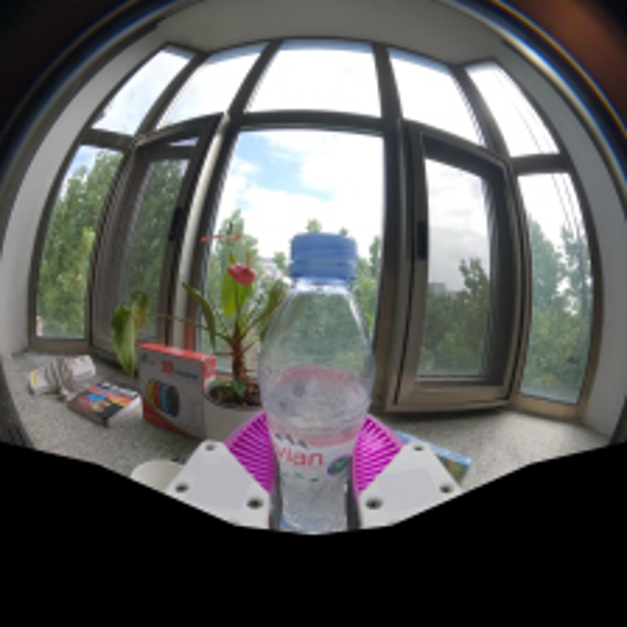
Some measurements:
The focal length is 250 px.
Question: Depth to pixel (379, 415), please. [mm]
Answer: 769mm

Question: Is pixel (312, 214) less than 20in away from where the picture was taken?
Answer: No

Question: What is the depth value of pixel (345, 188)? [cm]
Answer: 80.7cm

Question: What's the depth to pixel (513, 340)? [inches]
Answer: 27.4in

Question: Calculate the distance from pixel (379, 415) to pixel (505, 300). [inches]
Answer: 26.5in

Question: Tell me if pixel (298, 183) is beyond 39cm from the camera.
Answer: Yes

